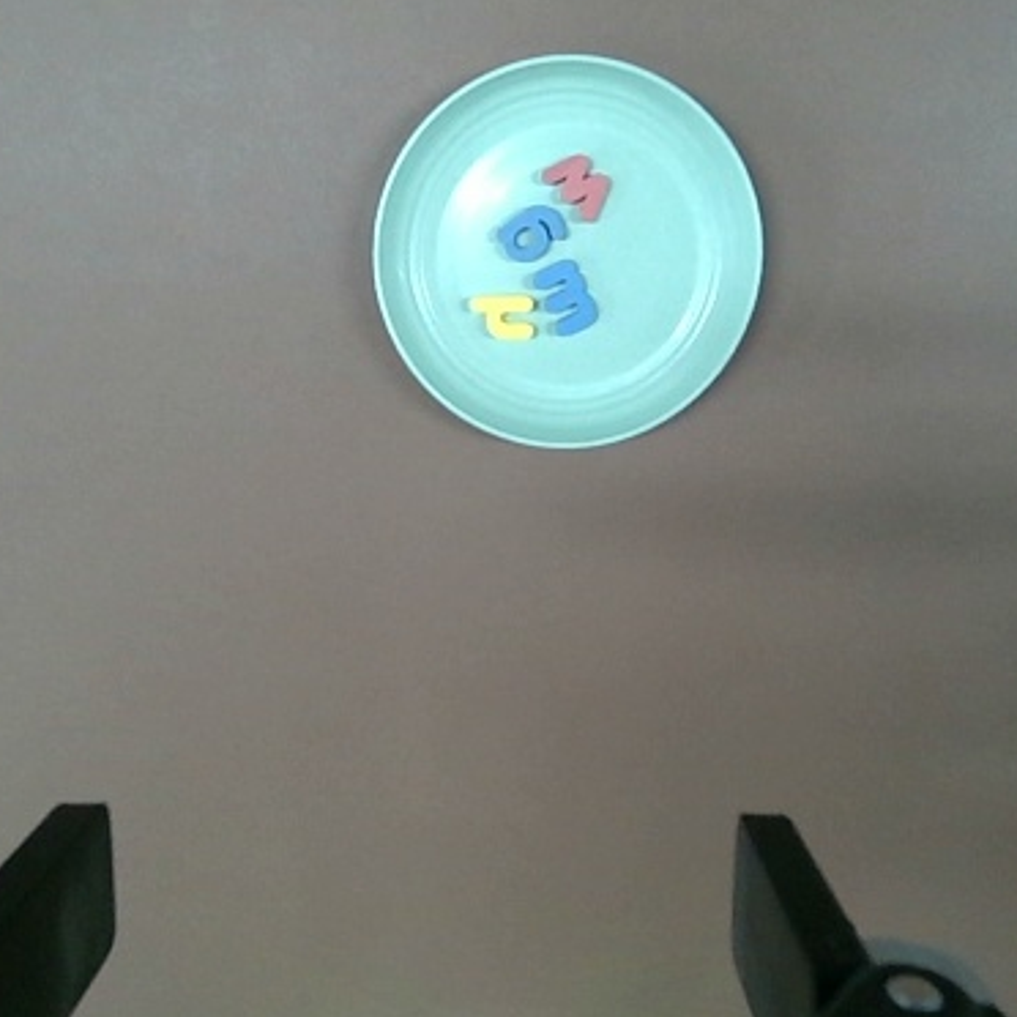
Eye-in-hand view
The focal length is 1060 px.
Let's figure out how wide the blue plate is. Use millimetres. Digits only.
199
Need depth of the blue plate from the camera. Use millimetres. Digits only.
560
